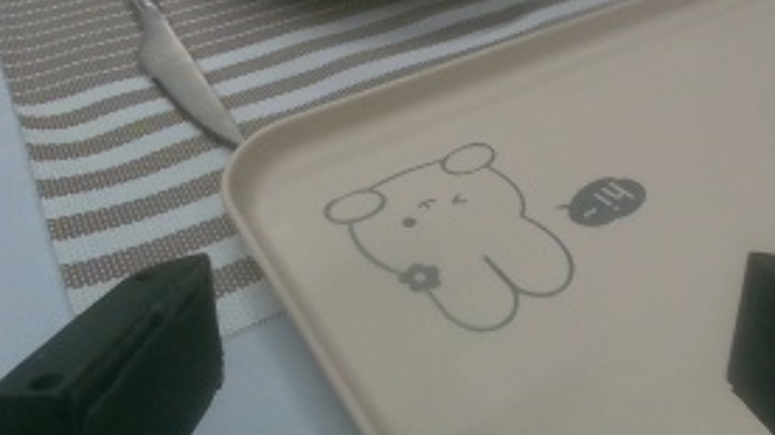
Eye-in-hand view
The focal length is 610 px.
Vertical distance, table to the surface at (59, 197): 0 centimetres
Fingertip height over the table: 6 centimetres
